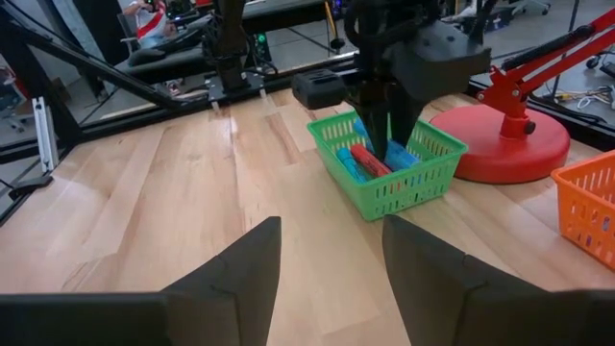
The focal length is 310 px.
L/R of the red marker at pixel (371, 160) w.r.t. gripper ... right
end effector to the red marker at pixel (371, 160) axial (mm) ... 249
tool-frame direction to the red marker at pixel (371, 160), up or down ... down
